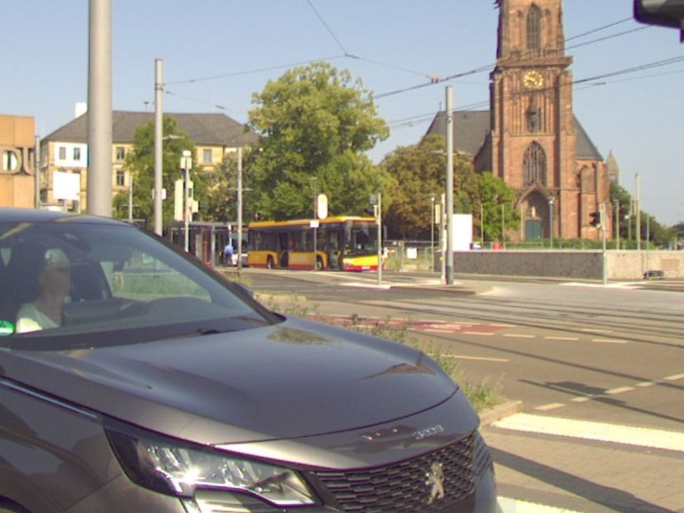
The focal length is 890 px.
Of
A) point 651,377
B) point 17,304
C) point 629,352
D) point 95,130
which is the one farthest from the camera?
point 629,352

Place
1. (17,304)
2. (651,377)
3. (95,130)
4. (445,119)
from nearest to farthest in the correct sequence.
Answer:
(17,304) → (95,130) → (651,377) → (445,119)

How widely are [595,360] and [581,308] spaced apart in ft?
39.7

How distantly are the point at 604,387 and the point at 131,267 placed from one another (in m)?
7.16

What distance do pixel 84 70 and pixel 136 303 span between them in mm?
5443

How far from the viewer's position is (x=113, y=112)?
8.91 m

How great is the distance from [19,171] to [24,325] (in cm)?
3973

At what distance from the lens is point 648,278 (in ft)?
147

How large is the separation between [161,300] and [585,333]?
529 inches

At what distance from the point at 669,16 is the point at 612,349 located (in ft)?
32.5

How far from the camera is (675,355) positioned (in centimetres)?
1294

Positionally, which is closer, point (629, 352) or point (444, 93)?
point (629, 352)

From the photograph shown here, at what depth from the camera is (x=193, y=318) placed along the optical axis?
4091mm

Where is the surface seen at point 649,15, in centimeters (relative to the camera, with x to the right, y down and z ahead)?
(143, -111, 440)

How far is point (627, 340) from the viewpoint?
1519 cm

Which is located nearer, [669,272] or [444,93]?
[444,93]

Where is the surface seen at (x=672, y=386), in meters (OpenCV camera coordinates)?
(3.44, 1.33, 10.10)

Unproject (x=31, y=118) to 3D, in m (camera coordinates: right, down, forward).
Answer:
(-15.24, -6.55, 41.49)

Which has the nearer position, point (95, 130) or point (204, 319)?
point (204, 319)

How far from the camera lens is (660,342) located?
1490 centimetres

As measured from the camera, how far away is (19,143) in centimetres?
4131

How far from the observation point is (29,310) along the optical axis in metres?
4.54

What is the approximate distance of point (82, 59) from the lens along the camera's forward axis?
849cm
